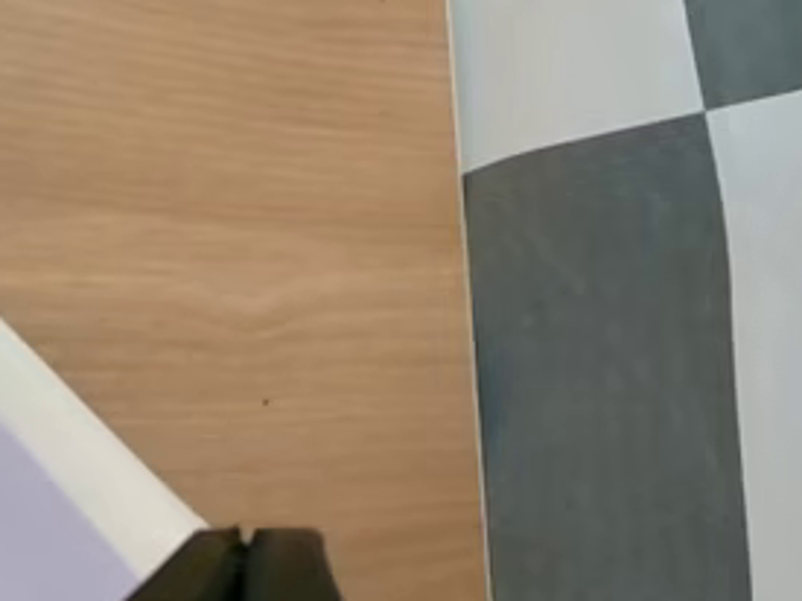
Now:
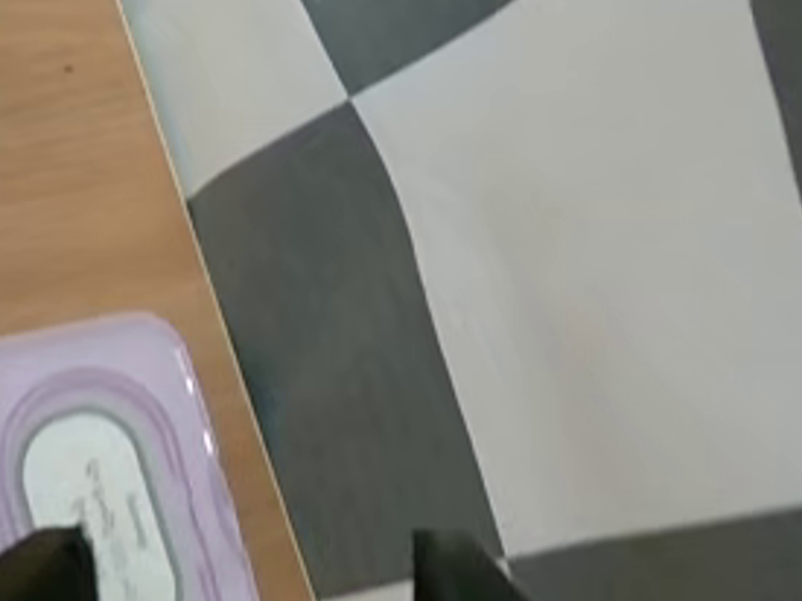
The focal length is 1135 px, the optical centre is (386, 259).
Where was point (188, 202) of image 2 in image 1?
[465, 176]
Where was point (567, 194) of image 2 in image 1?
out of view
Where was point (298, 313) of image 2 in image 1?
[564, 329]
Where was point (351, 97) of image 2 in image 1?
[706, 111]
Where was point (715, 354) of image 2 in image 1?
out of view
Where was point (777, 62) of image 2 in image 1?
out of view
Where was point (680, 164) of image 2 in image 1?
out of view
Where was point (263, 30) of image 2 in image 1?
[617, 12]
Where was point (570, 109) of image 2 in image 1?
out of view
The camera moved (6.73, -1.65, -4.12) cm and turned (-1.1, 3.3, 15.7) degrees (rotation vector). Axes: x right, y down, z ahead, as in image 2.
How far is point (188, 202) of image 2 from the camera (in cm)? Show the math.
Same point in image 1: (465, 176)
Lens distortion: small
Without the rotation = (465, 176) rotated by (1.1, -3.3, -15.7) degrees = (372, 145)
Shift in x = 372 - 188 = 184 px
Pixels from centre = 372 - 386 = -14 px
Depth = (focal length * move right - pixels from centre * move ahead) / shift = (1135 * 6.73 - (-14) * (-4.12)) / 184 = (7638.55 - 57.68) / 184 = 7580.87 / 184 = 41.2 cm
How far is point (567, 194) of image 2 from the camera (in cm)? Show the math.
Same point in image 1: out of view, so can't triangulate
Depth: about 30.2 cm
